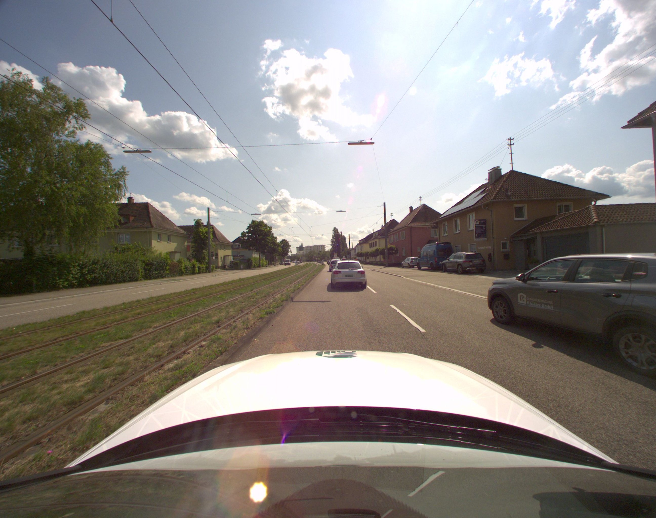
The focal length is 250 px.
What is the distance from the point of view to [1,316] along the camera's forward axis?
9301 millimetres

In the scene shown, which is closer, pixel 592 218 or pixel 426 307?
pixel 426 307

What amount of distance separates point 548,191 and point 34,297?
1440 inches

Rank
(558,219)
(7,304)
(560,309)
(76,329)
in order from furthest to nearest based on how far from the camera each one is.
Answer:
1. (558,219)
2. (7,304)
3. (76,329)
4. (560,309)

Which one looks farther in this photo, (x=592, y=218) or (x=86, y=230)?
(x=86, y=230)

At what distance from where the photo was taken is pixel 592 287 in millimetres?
3780

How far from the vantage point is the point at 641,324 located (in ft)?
10.6

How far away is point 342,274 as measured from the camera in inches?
464

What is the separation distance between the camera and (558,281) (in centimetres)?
436

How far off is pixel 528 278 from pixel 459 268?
1597 centimetres

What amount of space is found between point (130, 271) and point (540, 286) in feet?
101

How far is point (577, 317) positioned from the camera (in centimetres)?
400

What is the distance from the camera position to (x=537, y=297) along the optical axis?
15.6 ft

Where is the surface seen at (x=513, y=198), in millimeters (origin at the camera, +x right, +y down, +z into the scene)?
(14038, -4520, 19020)

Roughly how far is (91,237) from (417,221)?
4107 centimetres

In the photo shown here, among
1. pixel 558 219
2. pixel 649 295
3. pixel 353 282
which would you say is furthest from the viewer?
pixel 558 219

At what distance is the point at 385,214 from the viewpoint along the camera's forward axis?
41.9 meters

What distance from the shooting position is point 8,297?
15312mm

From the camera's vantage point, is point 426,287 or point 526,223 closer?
point 426,287

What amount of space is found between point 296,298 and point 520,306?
706 cm

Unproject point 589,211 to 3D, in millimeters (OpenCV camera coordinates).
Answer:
(15160, -2696, 14468)

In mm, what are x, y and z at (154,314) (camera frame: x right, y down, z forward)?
(-5322, 1665, 7320)

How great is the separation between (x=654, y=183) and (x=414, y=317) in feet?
39.8
